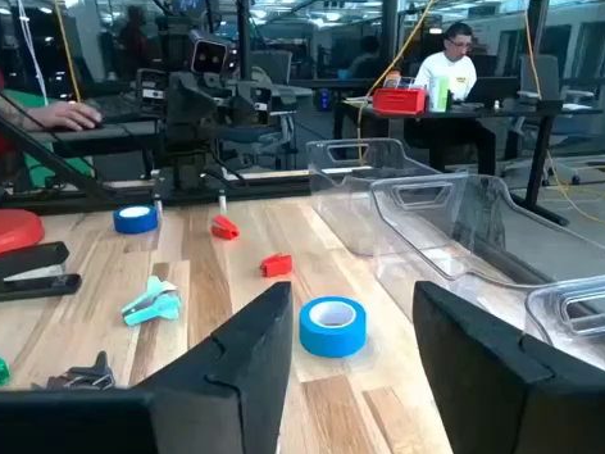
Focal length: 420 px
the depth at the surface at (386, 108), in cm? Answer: 272.2 centimeters
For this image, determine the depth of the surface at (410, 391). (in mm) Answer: 323 millimeters
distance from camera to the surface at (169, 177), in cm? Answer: 78.9 centimeters
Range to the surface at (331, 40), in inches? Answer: 146.5 inches
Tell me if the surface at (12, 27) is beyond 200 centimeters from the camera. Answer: yes
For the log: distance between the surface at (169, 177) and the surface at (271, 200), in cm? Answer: 19.8 centimeters
